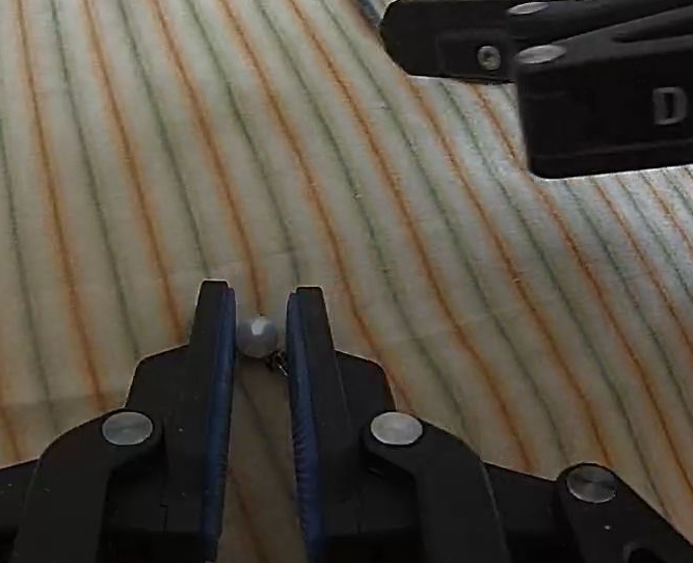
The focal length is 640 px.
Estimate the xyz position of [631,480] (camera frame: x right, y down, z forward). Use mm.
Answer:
(64, 47, 130)

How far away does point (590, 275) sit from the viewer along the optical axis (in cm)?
15.0

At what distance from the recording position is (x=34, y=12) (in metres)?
0.148

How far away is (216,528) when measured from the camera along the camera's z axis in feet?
0.245

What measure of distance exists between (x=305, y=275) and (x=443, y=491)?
68 mm

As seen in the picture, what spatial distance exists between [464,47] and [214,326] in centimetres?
7.4

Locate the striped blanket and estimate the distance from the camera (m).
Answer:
(95,131), 0.137 m

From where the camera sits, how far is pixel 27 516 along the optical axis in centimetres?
6.4

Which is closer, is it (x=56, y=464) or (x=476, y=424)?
(x=56, y=464)

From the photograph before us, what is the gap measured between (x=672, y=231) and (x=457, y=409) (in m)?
0.085

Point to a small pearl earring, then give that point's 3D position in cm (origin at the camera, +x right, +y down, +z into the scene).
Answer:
(256, 336), at (-1.7, 1.1, 12.2)

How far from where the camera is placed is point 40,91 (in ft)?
0.452

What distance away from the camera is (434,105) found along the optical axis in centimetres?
16.2

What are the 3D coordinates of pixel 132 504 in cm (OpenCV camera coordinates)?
(-2.5, 2.9, 7.4)

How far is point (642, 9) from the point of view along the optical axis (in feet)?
0.317

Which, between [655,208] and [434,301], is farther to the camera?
[655,208]

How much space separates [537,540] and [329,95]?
11.7cm

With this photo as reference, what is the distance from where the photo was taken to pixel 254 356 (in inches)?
4.83

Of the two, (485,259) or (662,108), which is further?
(485,259)
